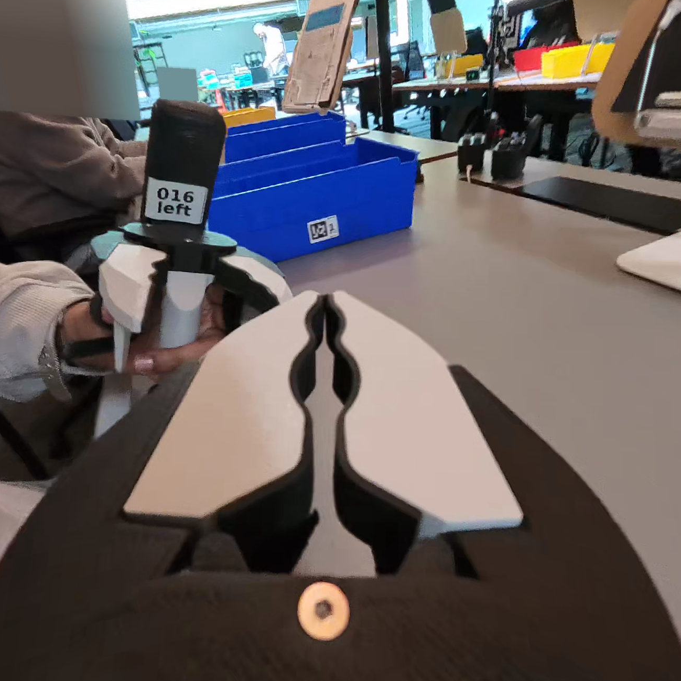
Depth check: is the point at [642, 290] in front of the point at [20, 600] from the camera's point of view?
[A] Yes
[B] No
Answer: B
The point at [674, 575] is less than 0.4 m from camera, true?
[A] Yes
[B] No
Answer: A
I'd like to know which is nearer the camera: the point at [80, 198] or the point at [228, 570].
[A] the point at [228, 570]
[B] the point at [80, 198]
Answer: A
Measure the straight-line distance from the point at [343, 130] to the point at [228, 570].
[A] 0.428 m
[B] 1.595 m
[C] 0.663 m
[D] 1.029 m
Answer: D
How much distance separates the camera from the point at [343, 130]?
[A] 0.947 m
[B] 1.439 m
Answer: A
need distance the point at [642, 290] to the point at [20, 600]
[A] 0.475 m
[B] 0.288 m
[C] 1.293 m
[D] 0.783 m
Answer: A
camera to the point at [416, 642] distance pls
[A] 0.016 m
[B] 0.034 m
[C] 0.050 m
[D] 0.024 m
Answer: C
